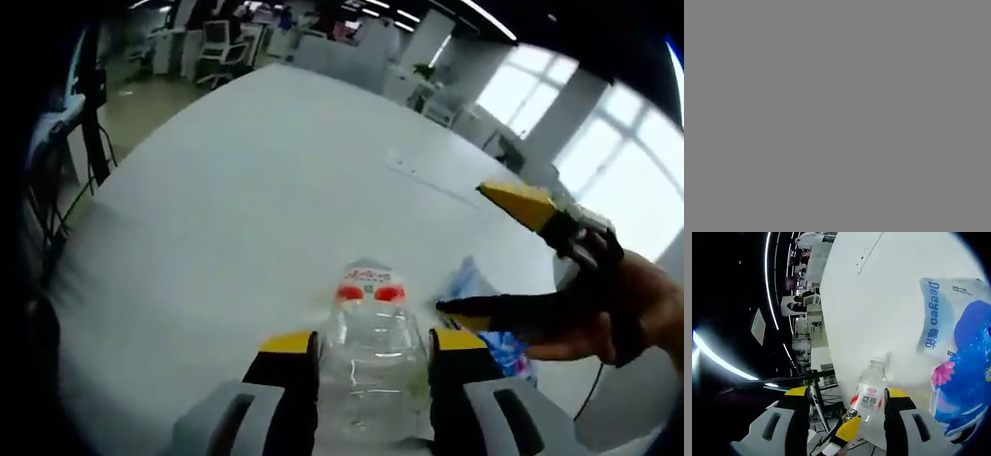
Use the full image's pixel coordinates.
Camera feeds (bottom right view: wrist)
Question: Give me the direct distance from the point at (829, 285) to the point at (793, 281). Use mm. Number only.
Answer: 2970

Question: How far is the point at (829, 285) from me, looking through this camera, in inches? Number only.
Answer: 20.9

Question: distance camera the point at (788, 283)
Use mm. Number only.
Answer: 2317

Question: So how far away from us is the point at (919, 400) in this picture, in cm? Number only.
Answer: 11.6

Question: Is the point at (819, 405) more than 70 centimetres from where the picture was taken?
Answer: nope

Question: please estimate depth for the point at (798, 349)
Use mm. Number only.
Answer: 5087

